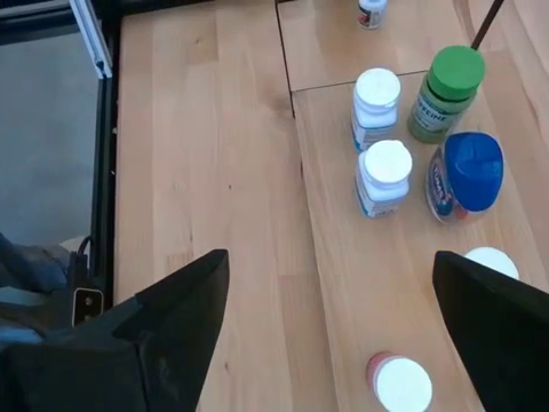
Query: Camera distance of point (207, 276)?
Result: approximately 8.7 cm
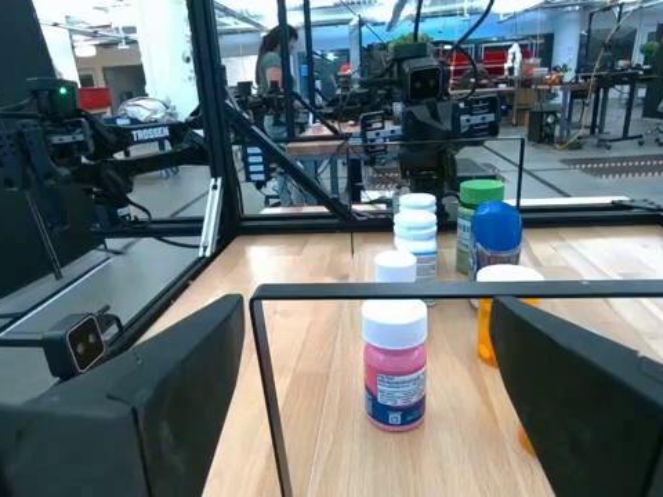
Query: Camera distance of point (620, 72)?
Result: approximately 423.3 cm
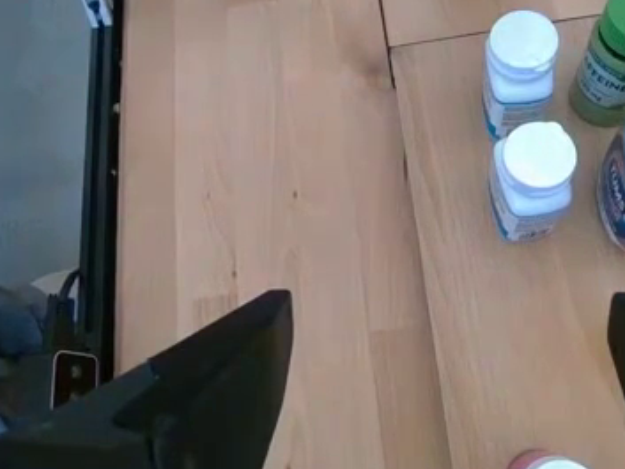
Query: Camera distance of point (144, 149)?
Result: approximately 50.4 cm
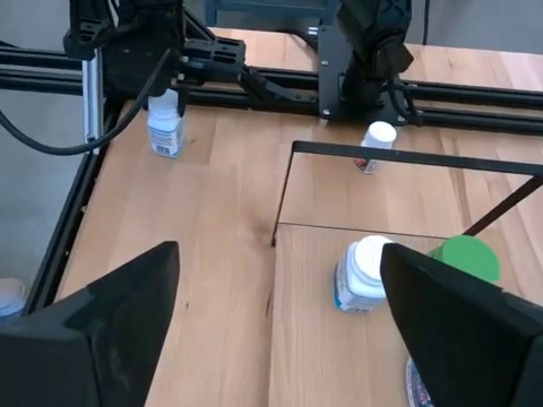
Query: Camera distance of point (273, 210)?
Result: approximately 46.8 cm
